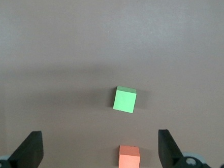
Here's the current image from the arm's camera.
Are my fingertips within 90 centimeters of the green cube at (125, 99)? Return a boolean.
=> True
